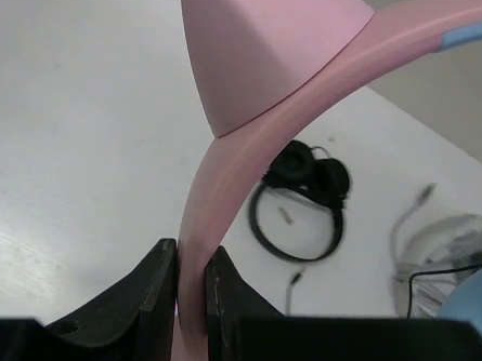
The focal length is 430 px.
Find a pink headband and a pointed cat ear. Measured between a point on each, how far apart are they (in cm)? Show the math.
Pink headband: pixel (284, 42), depth: about 9.8 cm
Pointed cat ear: pixel (266, 21), depth: about 9.9 cm
Offset in the image plane: about 0.7 cm
Depth offset = 9.9 - 9.8 = 0.1 cm
Straight-line distance = sqrt(offset in the image plane^2 + depth offset^2) = sqrt(0.7^2 + 0.1^2) = 0.7 cm
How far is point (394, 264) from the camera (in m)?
0.68
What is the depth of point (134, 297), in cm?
9.5
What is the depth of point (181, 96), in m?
0.63
